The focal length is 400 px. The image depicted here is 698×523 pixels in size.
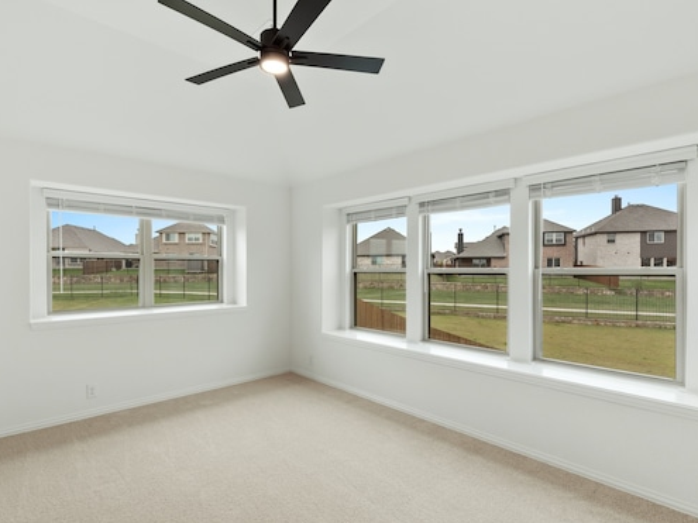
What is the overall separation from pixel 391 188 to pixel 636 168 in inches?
72.4

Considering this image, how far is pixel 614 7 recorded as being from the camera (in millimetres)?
2116

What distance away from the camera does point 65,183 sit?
323 centimetres

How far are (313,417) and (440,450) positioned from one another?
1.11 metres

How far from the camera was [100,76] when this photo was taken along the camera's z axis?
2.81 metres

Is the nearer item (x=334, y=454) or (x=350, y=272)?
(x=334, y=454)

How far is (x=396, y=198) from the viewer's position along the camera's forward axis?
4072 mm

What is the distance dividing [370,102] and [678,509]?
10.7ft

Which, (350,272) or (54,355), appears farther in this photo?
(350,272)

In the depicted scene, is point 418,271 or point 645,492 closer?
point 645,492

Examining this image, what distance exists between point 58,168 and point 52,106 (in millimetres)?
545

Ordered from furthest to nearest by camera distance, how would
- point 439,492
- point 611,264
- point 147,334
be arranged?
point 147,334
point 611,264
point 439,492

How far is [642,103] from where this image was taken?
245 cm

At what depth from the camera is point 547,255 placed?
3224mm

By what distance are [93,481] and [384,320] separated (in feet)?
9.65

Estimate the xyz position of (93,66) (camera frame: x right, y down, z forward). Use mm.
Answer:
(-1826, -1389, 2728)

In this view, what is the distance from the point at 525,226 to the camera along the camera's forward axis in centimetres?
323

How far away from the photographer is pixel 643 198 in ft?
9.20

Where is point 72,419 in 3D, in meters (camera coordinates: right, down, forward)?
(-2.35, 1.34, 3.27)

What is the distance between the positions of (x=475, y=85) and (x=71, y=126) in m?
3.09

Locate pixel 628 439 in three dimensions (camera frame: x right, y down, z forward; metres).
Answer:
(1.66, 1.06, 2.53)

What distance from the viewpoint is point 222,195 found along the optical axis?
4.30 m

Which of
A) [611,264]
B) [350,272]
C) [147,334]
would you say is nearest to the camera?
[611,264]
